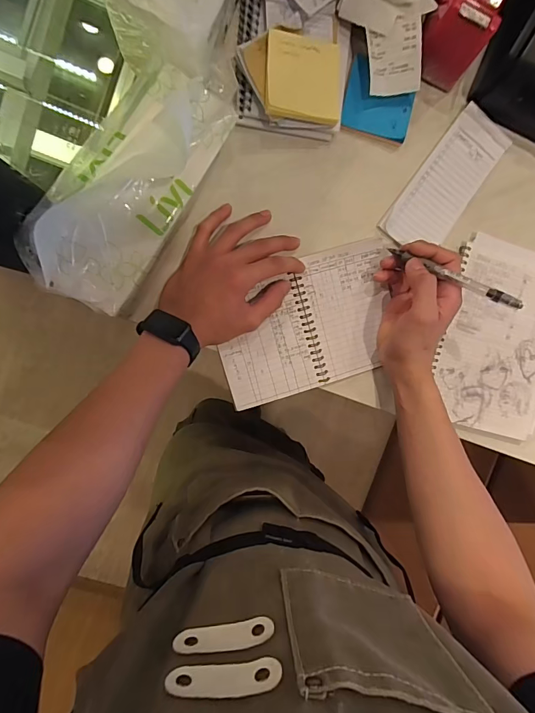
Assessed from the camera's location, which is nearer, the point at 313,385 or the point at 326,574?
the point at 326,574

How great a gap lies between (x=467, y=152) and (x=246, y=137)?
0.836 feet

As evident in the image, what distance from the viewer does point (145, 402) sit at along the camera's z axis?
0.322 meters

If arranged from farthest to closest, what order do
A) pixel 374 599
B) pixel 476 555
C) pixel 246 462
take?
pixel 246 462, pixel 476 555, pixel 374 599

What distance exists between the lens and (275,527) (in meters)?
0.389

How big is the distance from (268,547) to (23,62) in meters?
0.466

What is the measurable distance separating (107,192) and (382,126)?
0.302 m

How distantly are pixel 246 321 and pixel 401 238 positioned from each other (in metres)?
0.205

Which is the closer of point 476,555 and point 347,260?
point 476,555

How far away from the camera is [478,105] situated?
42.7cm

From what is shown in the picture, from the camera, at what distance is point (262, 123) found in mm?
408

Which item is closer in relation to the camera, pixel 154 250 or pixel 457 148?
pixel 154 250

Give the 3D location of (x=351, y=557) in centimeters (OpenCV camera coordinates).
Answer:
(8.6, 20.6, 39.4)

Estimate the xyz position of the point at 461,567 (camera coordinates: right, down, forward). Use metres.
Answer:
(0.175, 0.191, 0.346)

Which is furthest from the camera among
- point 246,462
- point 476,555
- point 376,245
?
point 246,462

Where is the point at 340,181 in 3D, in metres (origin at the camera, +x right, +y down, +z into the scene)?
(0.082, -0.195, 0.427)

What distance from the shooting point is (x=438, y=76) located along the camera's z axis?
419 millimetres

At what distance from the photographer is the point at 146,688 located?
213 millimetres

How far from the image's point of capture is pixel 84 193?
316 mm

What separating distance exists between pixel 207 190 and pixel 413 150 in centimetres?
23.9

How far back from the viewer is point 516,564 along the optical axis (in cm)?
33.7

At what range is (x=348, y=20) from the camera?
0.395 m

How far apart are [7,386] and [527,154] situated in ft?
4.581
